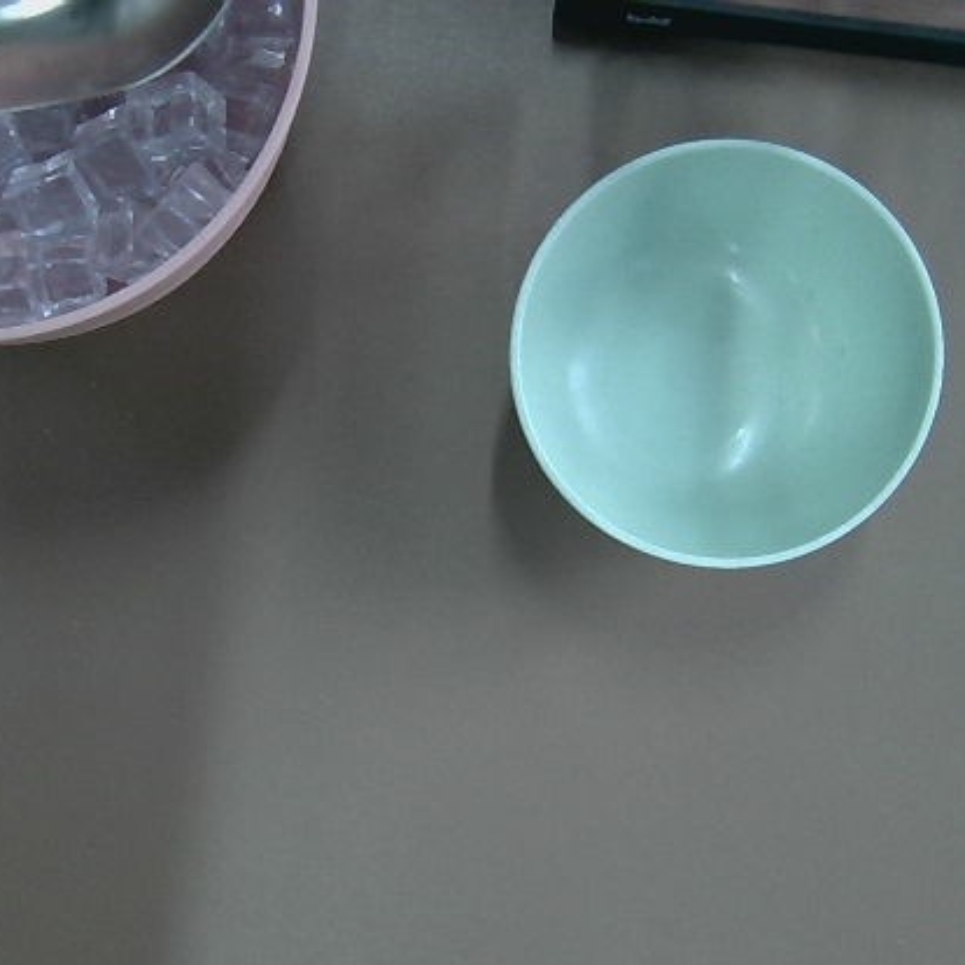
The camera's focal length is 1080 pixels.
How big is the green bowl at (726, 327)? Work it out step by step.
Actual span ≈ 13.6 cm
Opposite edges: (575, 202), (877, 504)
Apparent span = √((877 - 575)² + (504 - 202)²) = 427 px
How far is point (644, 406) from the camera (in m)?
0.392
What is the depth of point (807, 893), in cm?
39.5
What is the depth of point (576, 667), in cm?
39.7
